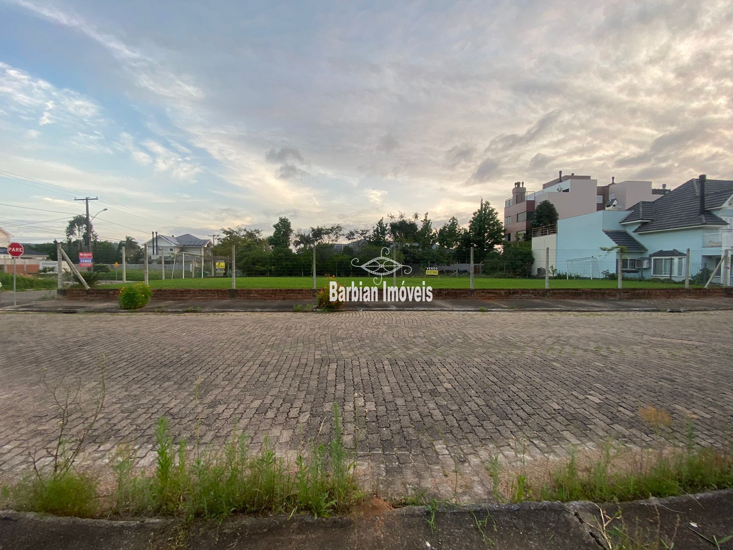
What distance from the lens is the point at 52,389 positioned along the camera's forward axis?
4.04m

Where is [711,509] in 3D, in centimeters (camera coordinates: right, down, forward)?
(191, 130, 201)

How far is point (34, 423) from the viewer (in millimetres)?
3260

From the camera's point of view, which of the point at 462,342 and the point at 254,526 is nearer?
the point at 254,526

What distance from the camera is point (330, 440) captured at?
2.99 metres

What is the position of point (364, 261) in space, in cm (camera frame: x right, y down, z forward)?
(-8, -53, 1416)

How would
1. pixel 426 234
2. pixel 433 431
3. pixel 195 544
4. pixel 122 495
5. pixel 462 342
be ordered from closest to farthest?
pixel 195 544
pixel 122 495
pixel 433 431
pixel 462 342
pixel 426 234

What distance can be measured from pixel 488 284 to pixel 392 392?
13.3m

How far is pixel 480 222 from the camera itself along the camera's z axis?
52.5 m

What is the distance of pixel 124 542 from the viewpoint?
176cm

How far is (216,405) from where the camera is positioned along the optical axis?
3682mm

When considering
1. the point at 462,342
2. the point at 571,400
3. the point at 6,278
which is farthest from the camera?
the point at 6,278

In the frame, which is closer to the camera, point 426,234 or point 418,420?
point 418,420

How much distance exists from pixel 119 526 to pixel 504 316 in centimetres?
989

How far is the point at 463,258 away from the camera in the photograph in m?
13.8

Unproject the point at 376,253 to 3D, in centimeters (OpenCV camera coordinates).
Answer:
(38, -83, 1407)

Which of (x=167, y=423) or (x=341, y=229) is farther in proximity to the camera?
(x=341, y=229)

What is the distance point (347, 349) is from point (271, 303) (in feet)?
23.4

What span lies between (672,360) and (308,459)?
18.5ft

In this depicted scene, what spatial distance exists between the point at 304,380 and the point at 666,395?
4.07 meters

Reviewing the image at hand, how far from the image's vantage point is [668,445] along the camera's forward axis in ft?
9.62

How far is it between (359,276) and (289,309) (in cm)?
356

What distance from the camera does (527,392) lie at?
13.3 feet
